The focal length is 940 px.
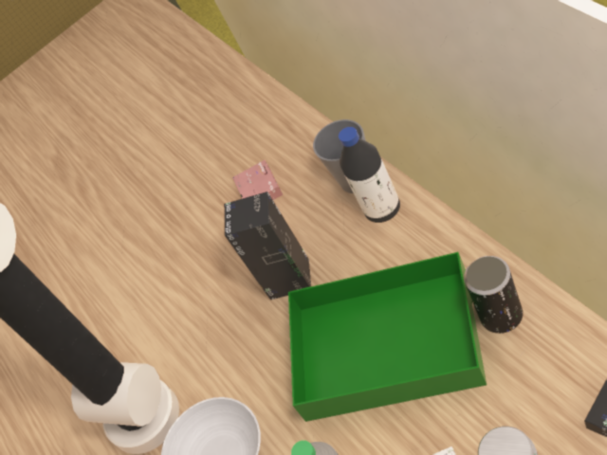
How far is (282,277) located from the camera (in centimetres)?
156.0

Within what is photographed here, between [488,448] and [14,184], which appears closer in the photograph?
[488,448]

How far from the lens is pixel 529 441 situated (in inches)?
47.50

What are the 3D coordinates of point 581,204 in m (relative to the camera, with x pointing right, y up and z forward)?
(0.462, 0.039, 1.567)

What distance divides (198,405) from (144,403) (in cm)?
8.5

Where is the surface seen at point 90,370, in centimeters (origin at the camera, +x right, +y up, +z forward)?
(-31.0, -20.8, 137.4)

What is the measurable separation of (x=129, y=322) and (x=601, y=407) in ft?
2.719

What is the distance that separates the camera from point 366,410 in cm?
142.8

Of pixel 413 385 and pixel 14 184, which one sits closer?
pixel 413 385

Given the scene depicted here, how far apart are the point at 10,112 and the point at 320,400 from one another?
117.7 cm

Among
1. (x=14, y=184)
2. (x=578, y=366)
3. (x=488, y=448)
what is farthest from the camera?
(x=14, y=184)

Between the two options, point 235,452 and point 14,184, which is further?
point 14,184

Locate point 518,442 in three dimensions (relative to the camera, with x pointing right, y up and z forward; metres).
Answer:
(0.275, -0.275, 1.210)

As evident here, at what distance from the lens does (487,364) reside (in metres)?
1.403

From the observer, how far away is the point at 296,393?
56.38 inches

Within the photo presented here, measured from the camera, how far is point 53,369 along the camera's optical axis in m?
1.689

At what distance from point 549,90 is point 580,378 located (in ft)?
1.374

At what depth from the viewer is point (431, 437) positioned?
136.7 centimetres

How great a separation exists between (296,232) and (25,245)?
1.950ft

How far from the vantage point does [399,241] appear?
159.0 centimetres

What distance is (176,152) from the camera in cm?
191.0

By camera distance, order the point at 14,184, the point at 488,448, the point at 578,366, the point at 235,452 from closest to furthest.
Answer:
the point at 488,448 → the point at 578,366 → the point at 235,452 → the point at 14,184

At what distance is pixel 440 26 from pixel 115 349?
786mm
